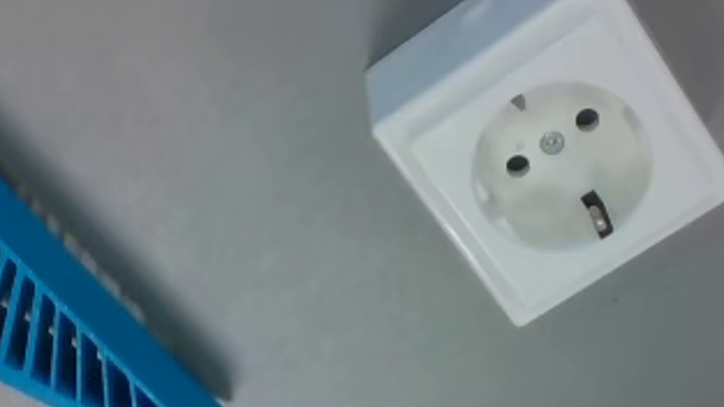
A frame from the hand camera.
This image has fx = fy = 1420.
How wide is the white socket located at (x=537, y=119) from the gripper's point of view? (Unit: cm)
The span of the white socket located at (x=537, y=119) from edge to edge is 5.8 cm.
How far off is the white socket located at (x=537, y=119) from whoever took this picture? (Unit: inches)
The distance between the lens and the white socket located at (x=537, y=119) is 12.5 in.
